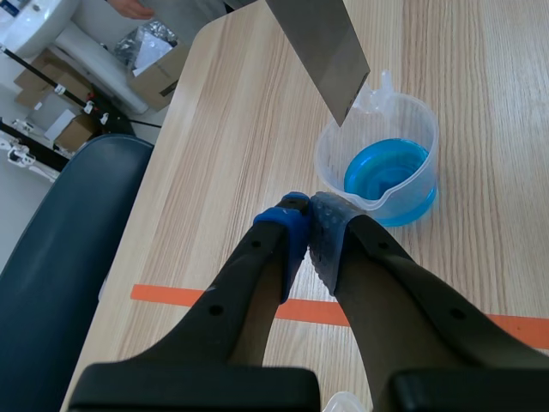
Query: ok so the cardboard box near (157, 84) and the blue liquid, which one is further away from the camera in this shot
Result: the cardboard box
